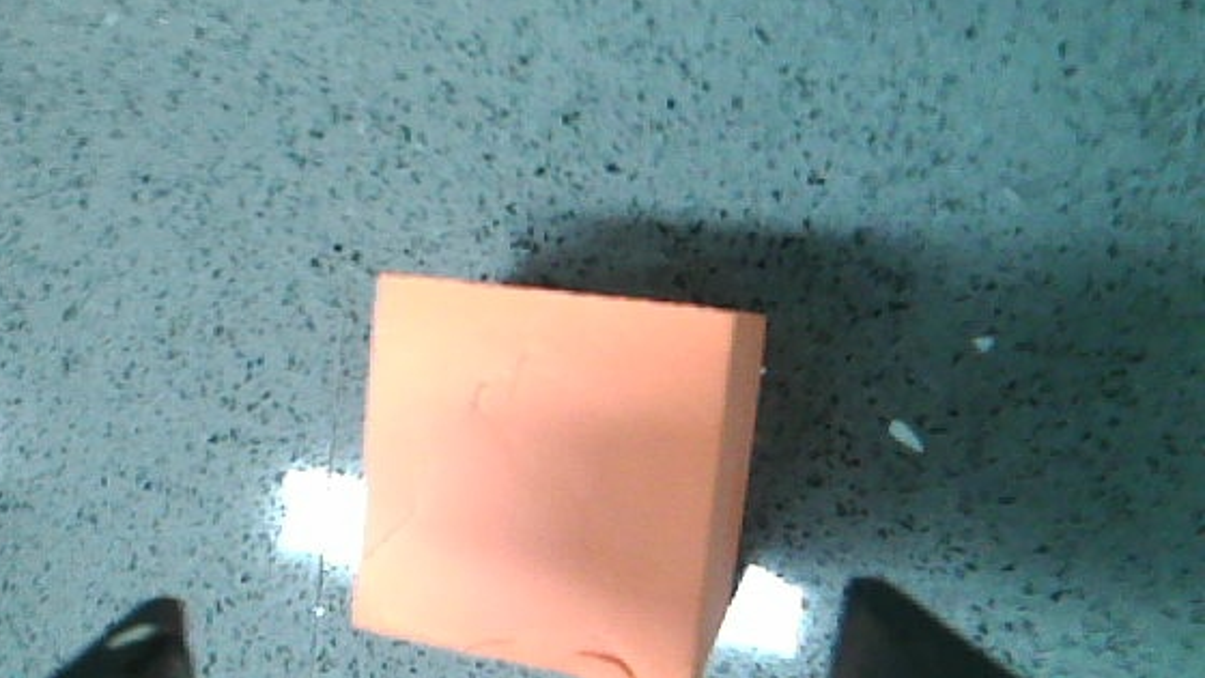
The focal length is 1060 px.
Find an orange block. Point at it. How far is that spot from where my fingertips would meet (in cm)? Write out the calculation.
Where the fingertips would meet: at (536, 670), depth ~ 11.7 cm
Orange block: at (556, 438), depth ~ 16.6 cm
Ahead = object depth - fingertip depth = 16.6 - 11.7 = 4.9 cm
Right of the fingertips ~ 0.4 cm
Down from the fingertips ~ -2.3 cm
Total distance = sqrt(ahead**2 + right**2 + down**2) = sqrt(4.9**2 + 0.4**2 + (-2.3)**2) = 5.4 cm
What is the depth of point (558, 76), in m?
0.225
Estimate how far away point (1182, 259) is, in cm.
19.1
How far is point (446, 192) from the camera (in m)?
0.234
